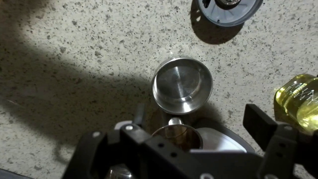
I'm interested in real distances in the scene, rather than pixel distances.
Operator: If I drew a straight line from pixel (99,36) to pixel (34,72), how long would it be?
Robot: Around 5.5 inches
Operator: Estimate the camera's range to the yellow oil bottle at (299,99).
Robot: Around 13.2 inches
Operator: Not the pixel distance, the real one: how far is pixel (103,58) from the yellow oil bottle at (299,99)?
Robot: Around 14.5 inches
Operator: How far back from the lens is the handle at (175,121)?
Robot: Around 13.3 inches
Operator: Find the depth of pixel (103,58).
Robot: Around 13.0 inches
